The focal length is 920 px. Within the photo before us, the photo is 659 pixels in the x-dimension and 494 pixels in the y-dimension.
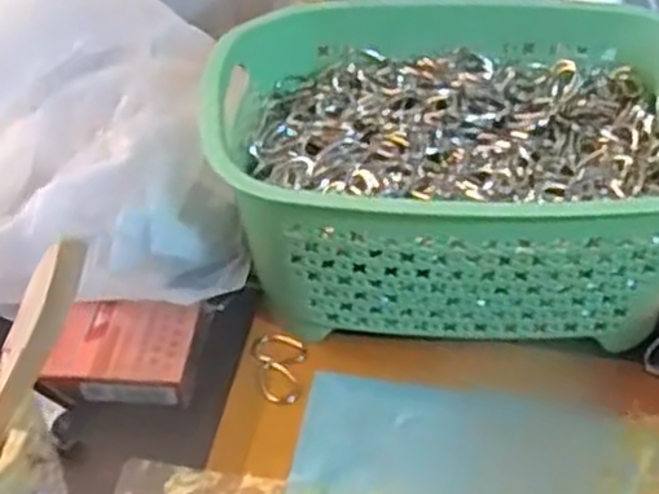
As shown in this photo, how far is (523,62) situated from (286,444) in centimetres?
28.0

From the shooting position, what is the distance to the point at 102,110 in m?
0.525

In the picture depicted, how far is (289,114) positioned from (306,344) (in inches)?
5.61

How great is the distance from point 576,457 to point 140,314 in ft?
0.778

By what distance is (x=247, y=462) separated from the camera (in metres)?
0.454

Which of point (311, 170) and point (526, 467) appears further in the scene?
point (311, 170)

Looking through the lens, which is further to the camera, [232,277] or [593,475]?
[232,277]

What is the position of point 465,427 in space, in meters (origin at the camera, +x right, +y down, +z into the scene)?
(0.068, 0.091, 0.460)

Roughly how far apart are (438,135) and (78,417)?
252 mm

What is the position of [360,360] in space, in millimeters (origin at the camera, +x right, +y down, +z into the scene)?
(17, 62, 500)

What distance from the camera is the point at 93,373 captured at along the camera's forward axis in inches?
18.59

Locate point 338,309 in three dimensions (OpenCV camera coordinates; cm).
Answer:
(0.5, 3.3, 48.4)

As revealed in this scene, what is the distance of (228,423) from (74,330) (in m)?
0.099

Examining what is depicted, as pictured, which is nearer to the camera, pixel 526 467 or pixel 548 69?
pixel 526 467

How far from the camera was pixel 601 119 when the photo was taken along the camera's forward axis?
54.2 centimetres

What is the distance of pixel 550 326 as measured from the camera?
1.575 feet

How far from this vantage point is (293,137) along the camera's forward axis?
1.766ft

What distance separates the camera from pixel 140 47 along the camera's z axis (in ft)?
1.951

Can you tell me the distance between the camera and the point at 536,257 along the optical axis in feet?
1.432

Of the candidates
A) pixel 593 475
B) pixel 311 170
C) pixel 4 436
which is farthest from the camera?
pixel 311 170

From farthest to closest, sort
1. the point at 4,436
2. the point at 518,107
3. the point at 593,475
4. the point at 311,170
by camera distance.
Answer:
the point at 518,107, the point at 311,170, the point at 593,475, the point at 4,436

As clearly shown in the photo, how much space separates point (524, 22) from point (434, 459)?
0.280 metres

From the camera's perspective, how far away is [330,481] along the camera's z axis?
44.2 cm
